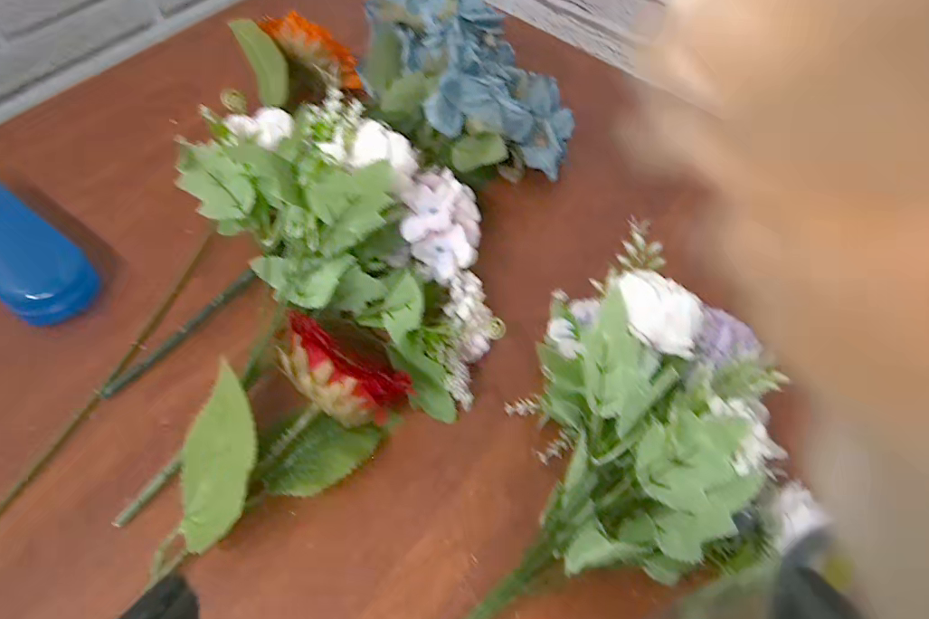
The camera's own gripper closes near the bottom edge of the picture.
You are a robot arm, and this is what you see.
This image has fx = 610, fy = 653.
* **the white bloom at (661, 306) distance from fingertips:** 249 millimetres
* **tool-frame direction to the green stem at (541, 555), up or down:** Down
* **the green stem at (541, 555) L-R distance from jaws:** Right 33 millimetres
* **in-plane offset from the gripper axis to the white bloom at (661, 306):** Right 97 millimetres, down 79 millimetres
